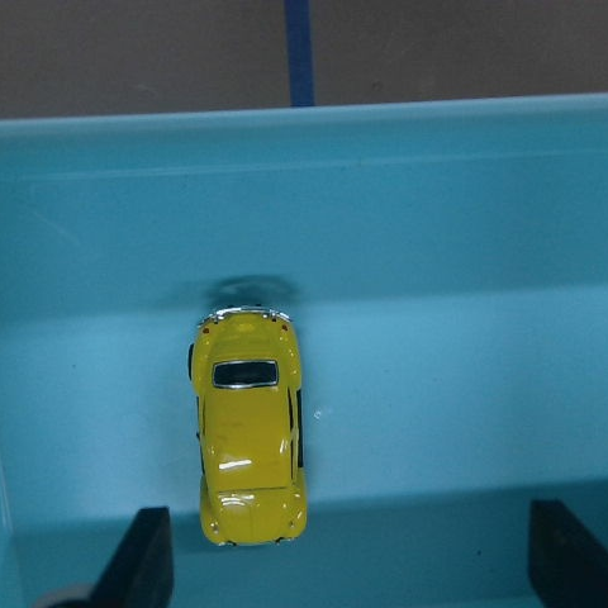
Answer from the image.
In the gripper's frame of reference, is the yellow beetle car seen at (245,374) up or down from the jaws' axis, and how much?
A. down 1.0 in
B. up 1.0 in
B. up 1.0 in
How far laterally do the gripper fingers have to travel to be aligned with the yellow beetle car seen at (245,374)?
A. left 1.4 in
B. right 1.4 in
A. left 1.4 in
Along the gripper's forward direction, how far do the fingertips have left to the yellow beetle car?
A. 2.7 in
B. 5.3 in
A. 2.7 in
